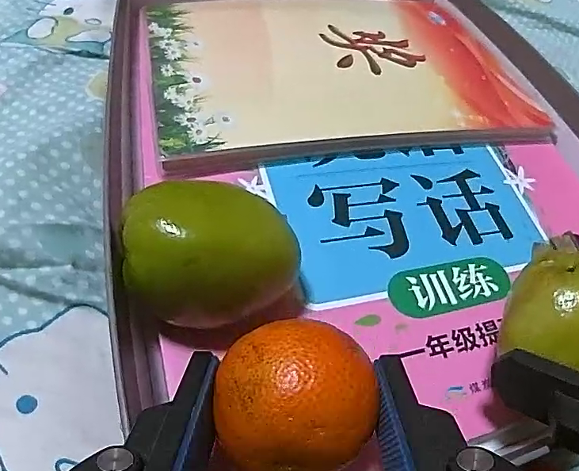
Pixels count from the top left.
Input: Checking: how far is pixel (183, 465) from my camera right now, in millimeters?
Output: approx. 79 millimeters
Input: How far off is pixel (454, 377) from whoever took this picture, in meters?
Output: approx. 0.147 meters
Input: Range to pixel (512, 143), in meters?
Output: approx. 0.227 meters
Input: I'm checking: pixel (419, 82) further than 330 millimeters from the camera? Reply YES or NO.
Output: NO
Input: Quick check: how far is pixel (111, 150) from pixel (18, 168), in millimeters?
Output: approx. 41 millimeters
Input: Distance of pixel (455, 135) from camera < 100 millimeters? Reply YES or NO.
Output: NO
